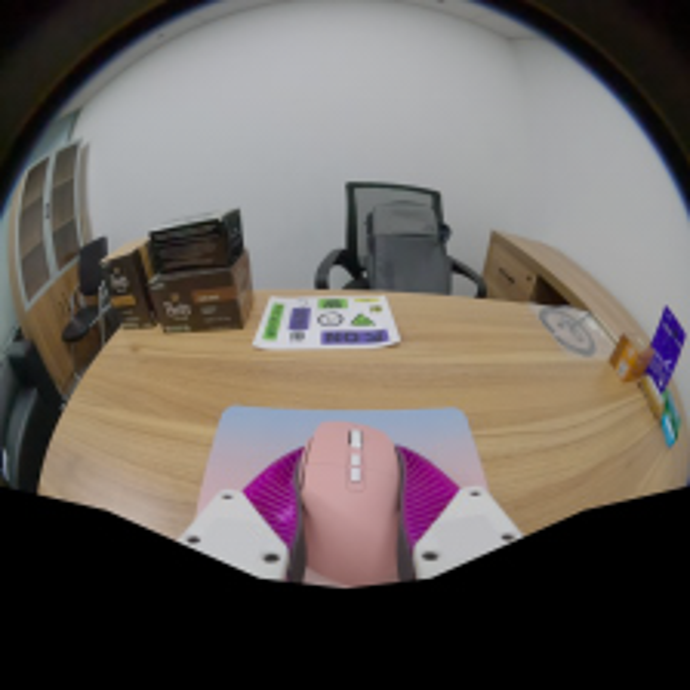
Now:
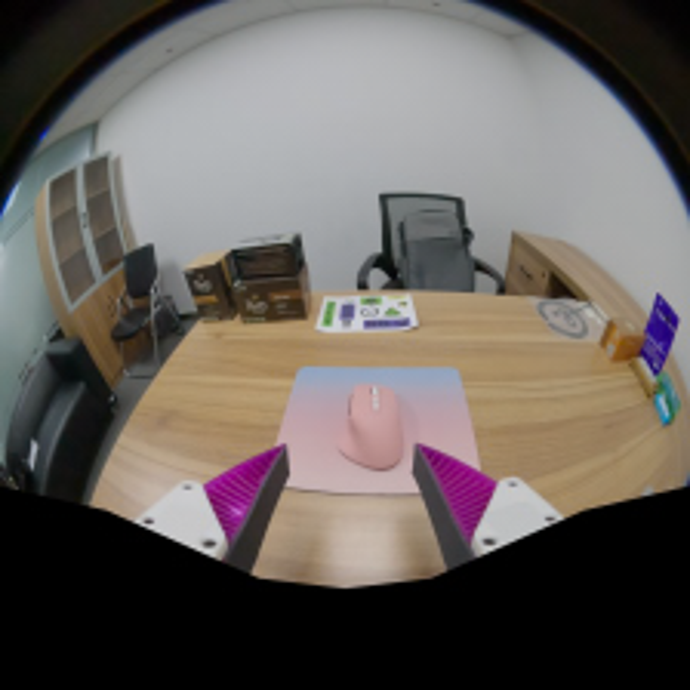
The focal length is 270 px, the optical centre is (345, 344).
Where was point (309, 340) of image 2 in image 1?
[244, 361]
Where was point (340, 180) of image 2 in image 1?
[304, 168]
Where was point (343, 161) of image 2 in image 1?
[309, 149]
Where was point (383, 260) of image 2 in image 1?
[346, 256]
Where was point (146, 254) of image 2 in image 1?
[99, 247]
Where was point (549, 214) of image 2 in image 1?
[529, 215]
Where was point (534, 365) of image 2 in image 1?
[552, 395]
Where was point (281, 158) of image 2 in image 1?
[243, 144]
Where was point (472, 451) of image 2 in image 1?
hidden
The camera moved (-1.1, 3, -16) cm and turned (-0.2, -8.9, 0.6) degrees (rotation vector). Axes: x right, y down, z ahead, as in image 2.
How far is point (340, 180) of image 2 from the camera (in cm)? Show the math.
Same point in image 1: (304, 168)
Lens distortion: too large to triangulate
Estimated depth ≈ 142.2 cm
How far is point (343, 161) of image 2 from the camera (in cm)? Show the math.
Same point in image 1: (309, 149)
Lens distortion: too large to triangulate
Estimated depth ≈ 134.2 cm
